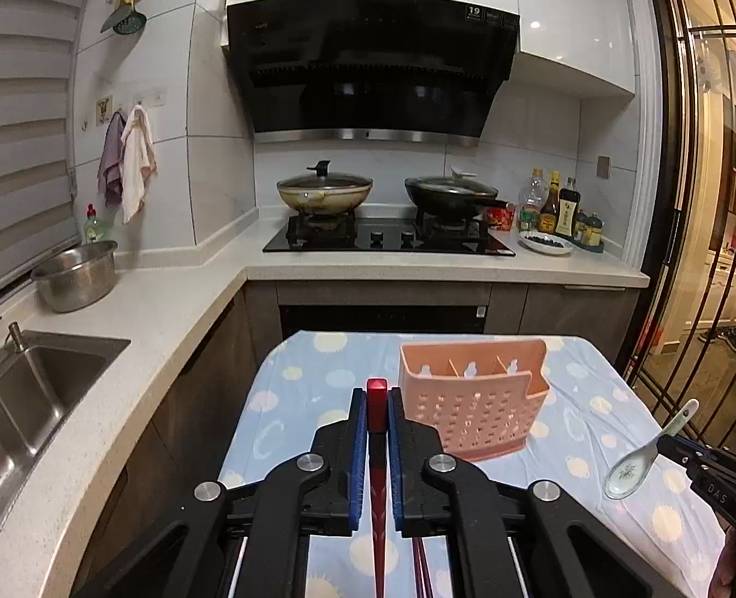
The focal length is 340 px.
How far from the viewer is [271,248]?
37.06 inches

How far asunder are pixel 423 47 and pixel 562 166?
0.897 m

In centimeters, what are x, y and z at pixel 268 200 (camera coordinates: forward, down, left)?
(135.6, -42.2, 42.7)

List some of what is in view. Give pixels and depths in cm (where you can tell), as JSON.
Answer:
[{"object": "table", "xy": [583, 420], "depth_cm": 43.2}, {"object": "utensil holder", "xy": [473, 399], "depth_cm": 33.4}, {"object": "stove", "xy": [387, 237], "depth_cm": 107.2}, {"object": "sink", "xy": [21, 387]}]

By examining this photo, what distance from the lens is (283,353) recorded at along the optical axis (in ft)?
1.938

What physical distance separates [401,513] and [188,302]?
0.702m

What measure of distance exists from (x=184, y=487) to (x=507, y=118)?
1641mm

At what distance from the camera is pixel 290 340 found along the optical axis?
24.59 inches

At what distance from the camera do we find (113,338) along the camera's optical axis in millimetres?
503

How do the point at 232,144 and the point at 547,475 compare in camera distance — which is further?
the point at 232,144

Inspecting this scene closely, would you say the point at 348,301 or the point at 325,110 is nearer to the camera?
the point at 348,301

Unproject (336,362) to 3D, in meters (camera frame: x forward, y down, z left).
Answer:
(0.567, 0.109, 0.055)

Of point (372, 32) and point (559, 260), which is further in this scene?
point (559, 260)

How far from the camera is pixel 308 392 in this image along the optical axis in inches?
19.74

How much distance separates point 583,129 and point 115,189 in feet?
5.951

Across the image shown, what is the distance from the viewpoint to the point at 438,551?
27.1 cm

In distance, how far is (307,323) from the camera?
0.944m

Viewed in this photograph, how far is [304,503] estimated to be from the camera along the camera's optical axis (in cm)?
6.3
